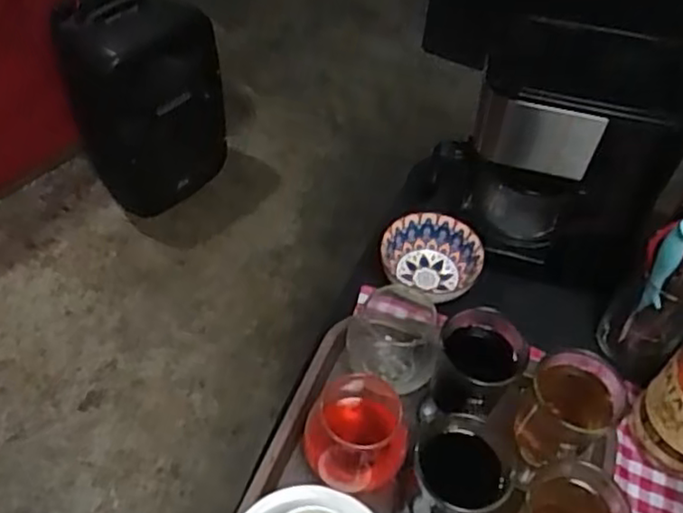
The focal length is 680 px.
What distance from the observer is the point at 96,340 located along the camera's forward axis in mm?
1451

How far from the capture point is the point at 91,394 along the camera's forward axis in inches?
53.73

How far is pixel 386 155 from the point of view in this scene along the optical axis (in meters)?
1.74

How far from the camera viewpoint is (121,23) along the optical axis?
136.7cm

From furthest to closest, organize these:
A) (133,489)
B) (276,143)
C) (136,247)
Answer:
(276,143) > (136,247) > (133,489)

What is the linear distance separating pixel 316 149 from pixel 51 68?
2.191 feet

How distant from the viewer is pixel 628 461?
0.65 metres

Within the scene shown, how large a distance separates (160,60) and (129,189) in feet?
1.23

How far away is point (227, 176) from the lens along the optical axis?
1742 mm

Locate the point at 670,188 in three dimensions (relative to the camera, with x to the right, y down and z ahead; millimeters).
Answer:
(304, -63, 625)

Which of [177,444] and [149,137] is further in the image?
[149,137]

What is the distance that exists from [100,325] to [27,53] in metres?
0.57

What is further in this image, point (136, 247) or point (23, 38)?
point (136, 247)

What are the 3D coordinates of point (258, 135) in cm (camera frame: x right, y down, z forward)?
(-22.3, -32.7, 182.2)

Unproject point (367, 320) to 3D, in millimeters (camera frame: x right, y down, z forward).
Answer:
(27, 67, 716)

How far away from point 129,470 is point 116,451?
0.156 ft

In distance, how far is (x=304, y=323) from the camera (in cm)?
147.7

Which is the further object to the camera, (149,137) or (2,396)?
(149,137)

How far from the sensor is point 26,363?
1.41m

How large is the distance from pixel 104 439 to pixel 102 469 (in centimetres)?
5.5

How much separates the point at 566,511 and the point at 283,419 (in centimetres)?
26.1

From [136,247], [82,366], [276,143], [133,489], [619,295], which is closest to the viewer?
[619,295]

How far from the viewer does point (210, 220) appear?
1.69 metres
